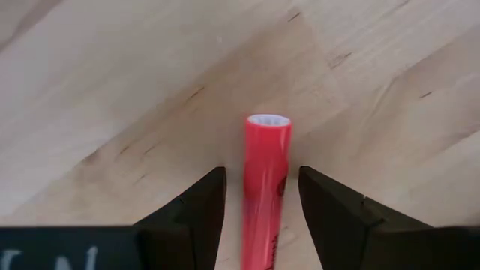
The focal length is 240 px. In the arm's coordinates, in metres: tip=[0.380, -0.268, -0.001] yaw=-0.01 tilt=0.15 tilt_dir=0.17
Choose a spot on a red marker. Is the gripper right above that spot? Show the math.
Red marker: pixel (267, 180)
Spot straight below the gripper: (264, 179)
Offset right in the image ~ -0.001 m
Offset up in the image ~ 0.006 m
Image right, in the arm's axes = (cos(yaw), sin(yaw)) = (cos(-0.01), sin(-0.01)) = (1.000, -0.010)
Image up, in the arm's axes = (-sin(yaw), cos(yaw)) = (0.010, 1.000)
Move = offset right * image right + offset up * image up = -0.001 * (1.000, -0.010) + 0.006 * (0.010, 1.000) = (-0.001, 0.006) m
New position = tip + move = (0.380, -0.268) + (-0.001, 0.006) = (0.379, -0.262) m
Length of the move = sqrt((-0.001)**2 + 0.006**2) = 0.006 m
Lined up (within 0.02 m)? 0.006 < 0.02, so yes
